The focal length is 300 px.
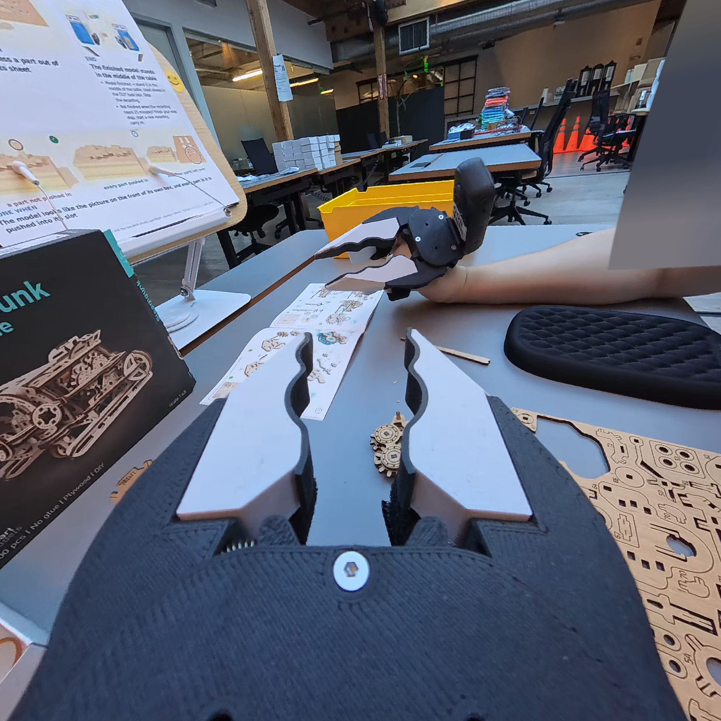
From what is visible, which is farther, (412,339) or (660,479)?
(660,479)

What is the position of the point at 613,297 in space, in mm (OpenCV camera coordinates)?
(309, -77, 369)

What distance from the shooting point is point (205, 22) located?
4.036 m

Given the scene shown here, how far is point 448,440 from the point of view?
0.078m

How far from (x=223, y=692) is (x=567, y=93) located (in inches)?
136.51

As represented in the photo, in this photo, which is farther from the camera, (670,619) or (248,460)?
(670,619)

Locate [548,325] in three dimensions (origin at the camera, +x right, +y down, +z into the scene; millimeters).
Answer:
(204, -38, 329)

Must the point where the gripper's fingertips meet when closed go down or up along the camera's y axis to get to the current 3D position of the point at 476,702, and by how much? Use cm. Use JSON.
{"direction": "down", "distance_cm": 5.7}

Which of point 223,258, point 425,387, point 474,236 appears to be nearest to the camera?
point 425,387

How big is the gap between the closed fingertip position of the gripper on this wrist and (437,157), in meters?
2.608

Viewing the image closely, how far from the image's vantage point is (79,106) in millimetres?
317

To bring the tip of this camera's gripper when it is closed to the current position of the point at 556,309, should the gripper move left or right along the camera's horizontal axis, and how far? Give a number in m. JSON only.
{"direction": "right", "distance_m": 0.227}

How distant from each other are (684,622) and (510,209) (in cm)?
346.5

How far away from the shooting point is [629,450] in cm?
21.8

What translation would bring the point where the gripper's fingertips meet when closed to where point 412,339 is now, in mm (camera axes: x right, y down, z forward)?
(22, 6, -29)

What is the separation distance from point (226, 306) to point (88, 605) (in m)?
0.499

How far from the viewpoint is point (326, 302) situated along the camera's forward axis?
47.9 cm

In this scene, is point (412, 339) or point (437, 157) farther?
point (437, 157)

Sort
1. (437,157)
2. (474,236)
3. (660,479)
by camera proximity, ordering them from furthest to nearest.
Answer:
(437,157) → (474,236) → (660,479)

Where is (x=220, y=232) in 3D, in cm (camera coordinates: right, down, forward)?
(-109.9, -100.2, 237.0)

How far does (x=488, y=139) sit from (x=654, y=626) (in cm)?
296.2

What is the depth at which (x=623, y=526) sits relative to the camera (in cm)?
18.0

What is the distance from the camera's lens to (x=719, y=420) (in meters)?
0.232

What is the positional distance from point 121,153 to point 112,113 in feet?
0.143

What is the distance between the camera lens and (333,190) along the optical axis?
400.3cm

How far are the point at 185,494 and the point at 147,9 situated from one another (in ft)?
19.025

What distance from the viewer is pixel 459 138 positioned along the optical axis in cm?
275.9
